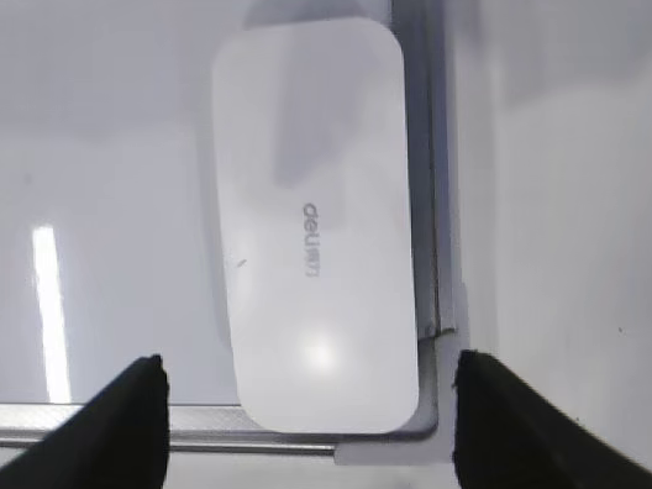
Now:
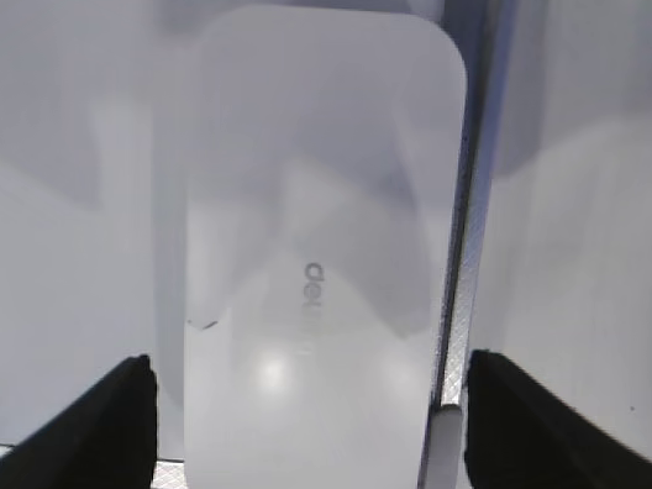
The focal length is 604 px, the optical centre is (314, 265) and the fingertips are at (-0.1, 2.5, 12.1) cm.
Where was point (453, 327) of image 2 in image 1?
[439, 262]
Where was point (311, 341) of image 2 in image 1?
[316, 268]
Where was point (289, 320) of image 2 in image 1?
[297, 251]
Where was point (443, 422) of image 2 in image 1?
[445, 344]
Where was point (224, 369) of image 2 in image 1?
[255, 298]
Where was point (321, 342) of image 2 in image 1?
[324, 268]
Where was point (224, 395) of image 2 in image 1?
[258, 319]
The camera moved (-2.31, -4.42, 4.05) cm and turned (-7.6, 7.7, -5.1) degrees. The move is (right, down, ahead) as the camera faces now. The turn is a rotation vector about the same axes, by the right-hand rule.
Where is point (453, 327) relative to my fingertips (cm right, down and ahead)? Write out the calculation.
In image 1: (439, 262)
Lens distortion: small
With the camera's turn undone = (439, 262) rotated by (7.6, -7.7, 5.1) degrees = (360, 190)
Disparity in y = 190 - 327 = -137 px
Pixels from centre = 190 - 265 = -75 px
Depth = (focal length * move down - pixels from centre * move ahead) / disparity = (604 * (-4.42) - (-75) * 4.05) / (-137) = (-2669.68 - (-303.75)) / (-137) = -2365.93 / (-137) = 17.3 cm
Right of the camera = (x - centre x) * depth / focal length = (453 - 314) * 17.3 / 604 = 4.0 cm
Down from the camera = (y - centre y) * depth / focal length = (327 - 265) * 17.3 / 604 = 1.8 cm
From the fingertips = (right, down, depth) - fingertips = (4.0, 1.8, 17.3) - (-0.1, 2.5, 12.1) = (4.1, -0.7, 5.2) cm
Between the fingers? no
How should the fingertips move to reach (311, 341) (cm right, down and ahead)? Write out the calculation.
In image 1: (316, 268)
Lens distortion: small
With the camera's turn undone = (316, 268) rotated by (7.6, -7.7, 5.1) degrees = (237, 184)
Disparity in y = 184 - 341 = -157 px
Pixels from centre = 184 - 265 = -81 px
Depth = (focal length * move down - pixels from centre * move ahead) / disparity = (604 * (-4.42) - (-81) * 4.05) / (-157) = (-2669.68 - (-328.05)) / (-157) = -2341.63 / (-157) = 14.9 cm
Right of the camera = (x - centre x) * depth / focal length = (311 - 314) * 14.9 / 604 = -0.1 cm
Down from the camera = (y - centre y) * depth / focal length = (341 - 265) * 14.9 / 604 = 1.9 cm
From the fingertips = (right, down, depth) - fingertips = (-0.1, 1.9, 14.9) - (-0.1, 2.5, 12.1) = (0.0, -0.6, 2.8) cm
Between the fingers? no
